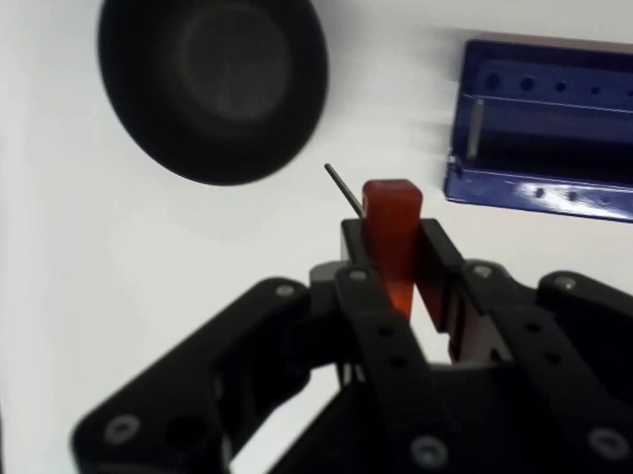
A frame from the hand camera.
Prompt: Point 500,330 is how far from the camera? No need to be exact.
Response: 0.10 m from the camera.

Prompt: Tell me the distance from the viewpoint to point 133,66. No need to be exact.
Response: 0.41 m from the camera.

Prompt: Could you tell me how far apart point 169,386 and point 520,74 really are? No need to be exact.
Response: 0.34 m or so.

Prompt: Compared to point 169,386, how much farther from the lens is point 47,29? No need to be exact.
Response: My estimate is 0.37 m.

